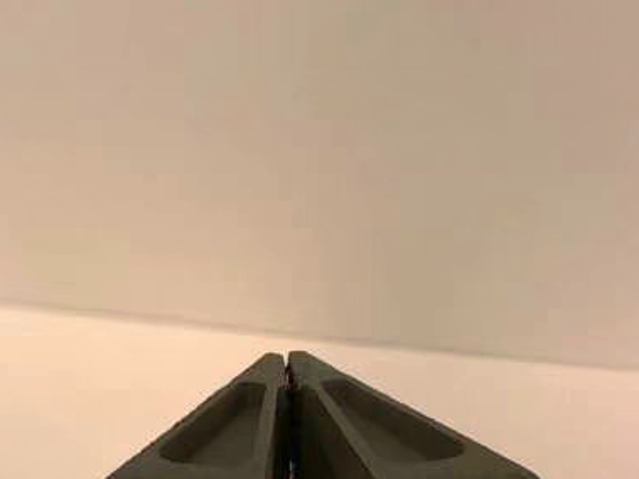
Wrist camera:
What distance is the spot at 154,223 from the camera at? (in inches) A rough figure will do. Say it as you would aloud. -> Twenty-two inches
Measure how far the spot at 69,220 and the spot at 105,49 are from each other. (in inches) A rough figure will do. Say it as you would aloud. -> Six inches
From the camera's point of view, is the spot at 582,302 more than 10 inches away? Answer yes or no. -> Yes
